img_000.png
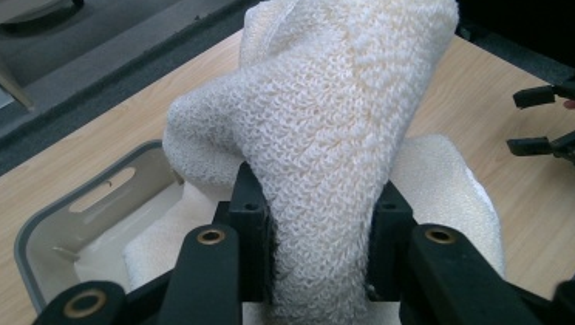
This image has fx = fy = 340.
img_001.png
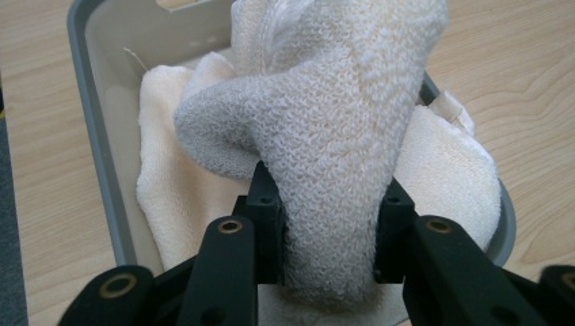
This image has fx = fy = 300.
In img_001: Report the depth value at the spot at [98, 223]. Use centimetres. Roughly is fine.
Looks like 24cm.
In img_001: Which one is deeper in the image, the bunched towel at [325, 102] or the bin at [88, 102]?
The bin.
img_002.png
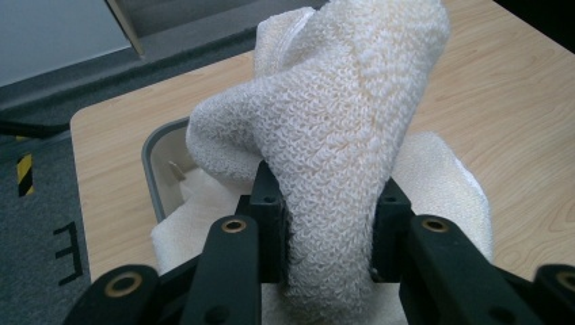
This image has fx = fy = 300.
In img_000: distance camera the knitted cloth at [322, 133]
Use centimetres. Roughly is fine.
8cm, roughly.
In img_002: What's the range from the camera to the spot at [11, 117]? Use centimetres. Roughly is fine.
Maybe 122cm.
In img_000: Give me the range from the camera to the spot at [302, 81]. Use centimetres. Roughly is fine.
That's 8cm.
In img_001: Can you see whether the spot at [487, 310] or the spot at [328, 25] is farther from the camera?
The spot at [328, 25] is more distant.
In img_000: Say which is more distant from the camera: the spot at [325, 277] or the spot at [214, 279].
The spot at [325, 277] is further away.
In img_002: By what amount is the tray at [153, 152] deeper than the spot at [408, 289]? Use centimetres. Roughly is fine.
By about 25cm.
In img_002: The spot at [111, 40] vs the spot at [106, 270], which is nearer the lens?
The spot at [106, 270] is the nearer one.
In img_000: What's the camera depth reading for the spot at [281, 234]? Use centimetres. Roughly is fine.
It's about 8cm away.
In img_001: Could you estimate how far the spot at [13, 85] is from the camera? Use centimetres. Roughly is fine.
Estimated at 28cm.
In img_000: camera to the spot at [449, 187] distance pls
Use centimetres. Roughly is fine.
The spot at [449, 187] sits about 12cm away.
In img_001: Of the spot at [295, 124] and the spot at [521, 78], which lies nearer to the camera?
The spot at [295, 124] is nearer the lens.
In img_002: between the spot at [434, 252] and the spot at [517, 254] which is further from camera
The farther one is the spot at [517, 254].
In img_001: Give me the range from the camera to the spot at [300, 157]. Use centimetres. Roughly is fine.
Around 8cm.
